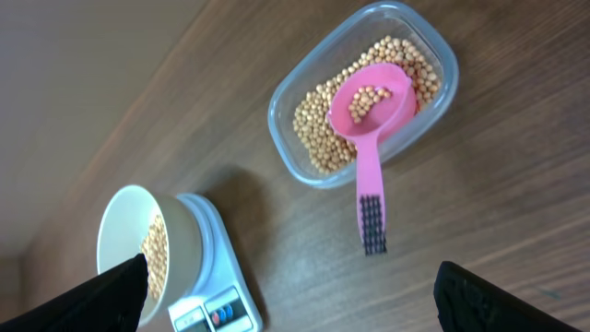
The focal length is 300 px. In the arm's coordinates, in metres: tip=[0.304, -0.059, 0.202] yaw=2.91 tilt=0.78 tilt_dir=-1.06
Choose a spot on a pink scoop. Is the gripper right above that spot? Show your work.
Pink scoop: pixel (370, 120)
Spot straight below the gripper: (422, 227)
Offset right in the picture ≈ -0.037 m
Offset up in the picture ≈ 0.099 m
Picture right, in the arm's axes = (cos(yaw), sin(yaw)) = (cos(2.91), sin(2.91)) = (-0.973, 0.230)
Picture up, in the arm's axes = (-sin(yaw), cos(yaw)) = (-0.230, -0.973)
Move = offset right × picture right + offset up × picture up = -0.037 × (-0.973, 0.230) + 0.099 × (-0.230, -0.973) = (0.013, -0.105) m
Goal = tip + move = (0.304, -0.059) + (0.013, -0.105) = (0.317, -0.164) m
Length of the move = √(0.013² + (-0.105)²) = 0.106 m
Lined up (within 0.02 m)? 0.106 ≥ 0.02, so no
